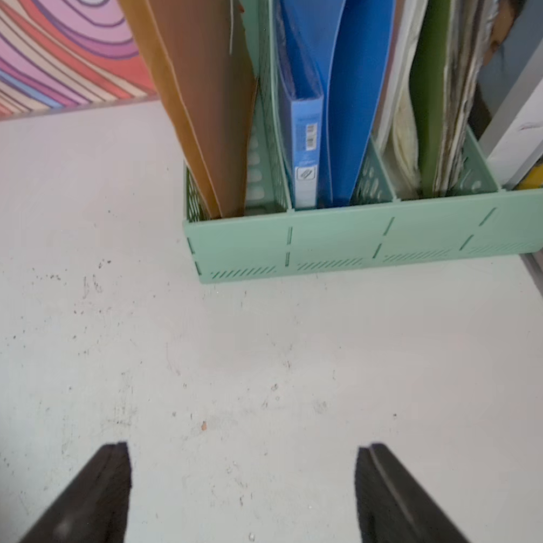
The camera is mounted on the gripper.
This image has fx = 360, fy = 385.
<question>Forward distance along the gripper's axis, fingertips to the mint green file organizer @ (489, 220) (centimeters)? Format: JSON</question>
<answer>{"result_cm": 22.0}</answer>
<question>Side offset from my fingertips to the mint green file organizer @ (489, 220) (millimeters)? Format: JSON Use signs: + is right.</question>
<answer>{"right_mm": 194}</answer>
